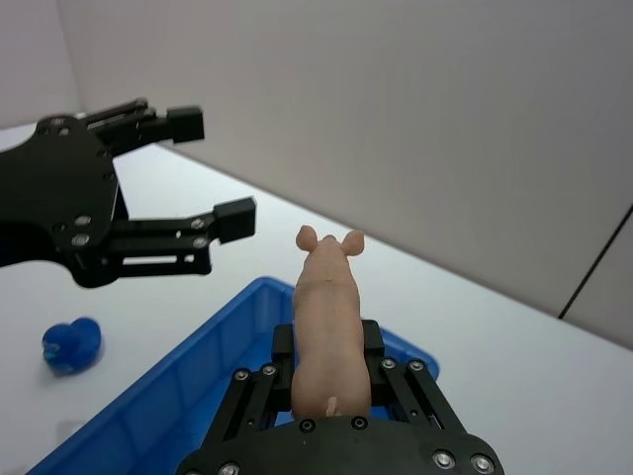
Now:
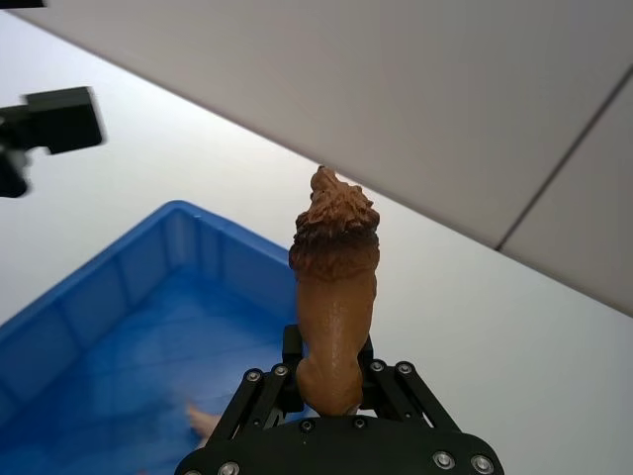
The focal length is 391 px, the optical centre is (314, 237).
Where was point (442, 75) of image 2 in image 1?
[490, 161]
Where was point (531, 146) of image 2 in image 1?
[582, 220]
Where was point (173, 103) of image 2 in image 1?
[246, 191]
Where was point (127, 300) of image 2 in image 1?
[221, 365]
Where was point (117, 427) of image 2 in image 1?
out of view
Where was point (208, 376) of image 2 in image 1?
hidden
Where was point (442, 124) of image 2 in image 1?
[493, 202]
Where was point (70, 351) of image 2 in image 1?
[177, 410]
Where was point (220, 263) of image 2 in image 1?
hidden
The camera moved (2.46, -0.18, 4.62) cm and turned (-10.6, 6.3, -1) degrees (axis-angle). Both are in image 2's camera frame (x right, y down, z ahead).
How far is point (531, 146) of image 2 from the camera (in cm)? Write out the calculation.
Match in image 1: (582, 220)
Lens distortion: small
With the camera's turn undone = (582, 220) rotated by (10.6, -6.3, 1) degrees = (529, 154)
Shift in y = 154 - 146 = 8 px, too small to triangulate
Depth by eye ~ 38.1 cm
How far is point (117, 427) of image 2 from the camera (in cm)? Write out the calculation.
Match in image 1: out of view, so can't triangulate
Depth by eye ~ 25.9 cm
